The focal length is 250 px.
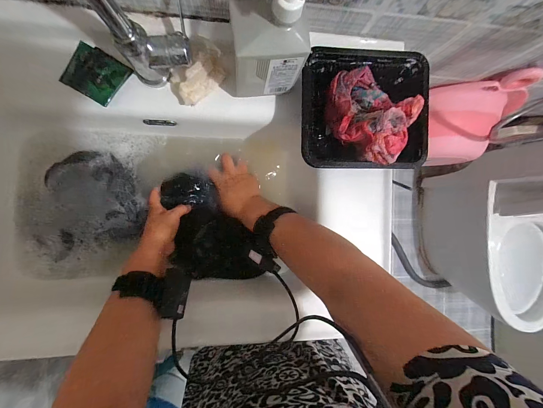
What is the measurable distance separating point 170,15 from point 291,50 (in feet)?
0.675

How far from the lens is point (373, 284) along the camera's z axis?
26.8 centimetres

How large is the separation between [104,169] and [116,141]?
0.056m

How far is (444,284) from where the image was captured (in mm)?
1226

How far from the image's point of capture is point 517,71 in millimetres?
482

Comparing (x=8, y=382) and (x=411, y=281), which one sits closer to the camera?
(x=8, y=382)

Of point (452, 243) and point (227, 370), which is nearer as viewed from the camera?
point (227, 370)

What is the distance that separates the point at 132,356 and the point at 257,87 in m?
0.384

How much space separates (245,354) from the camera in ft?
2.034

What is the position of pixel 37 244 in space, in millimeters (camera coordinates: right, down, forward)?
(-412, 71, 434)

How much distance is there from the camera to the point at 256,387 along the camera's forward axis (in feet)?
1.520

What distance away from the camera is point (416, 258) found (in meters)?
1.296

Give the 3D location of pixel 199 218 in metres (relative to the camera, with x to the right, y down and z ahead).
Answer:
(-0.143, 0.029, 0.489)

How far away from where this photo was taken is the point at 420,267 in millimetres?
1316

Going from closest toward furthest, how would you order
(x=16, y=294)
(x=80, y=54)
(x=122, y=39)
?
1. (x=122, y=39)
2. (x=80, y=54)
3. (x=16, y=294)

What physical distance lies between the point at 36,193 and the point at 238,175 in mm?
353

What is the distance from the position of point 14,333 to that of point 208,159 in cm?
41.9

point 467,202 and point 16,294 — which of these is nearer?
point 16,294

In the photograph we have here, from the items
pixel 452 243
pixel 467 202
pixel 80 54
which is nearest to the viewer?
pixel 80 54

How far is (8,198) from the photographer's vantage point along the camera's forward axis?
419 millimetres

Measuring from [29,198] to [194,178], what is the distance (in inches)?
10.98

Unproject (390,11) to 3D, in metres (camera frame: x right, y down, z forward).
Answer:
(0.165, -0.267, 0.342)

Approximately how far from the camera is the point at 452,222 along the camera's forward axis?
3.658ft
